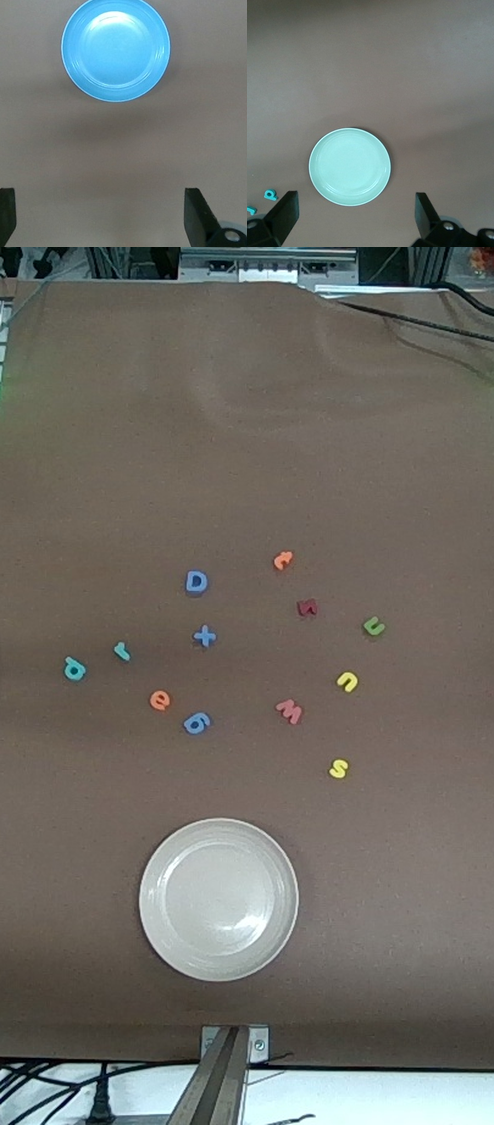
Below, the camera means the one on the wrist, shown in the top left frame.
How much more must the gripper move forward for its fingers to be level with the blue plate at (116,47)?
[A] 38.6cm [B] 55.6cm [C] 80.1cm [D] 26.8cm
[A] 38.6cm
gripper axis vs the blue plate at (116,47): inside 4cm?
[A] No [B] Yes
[A] No
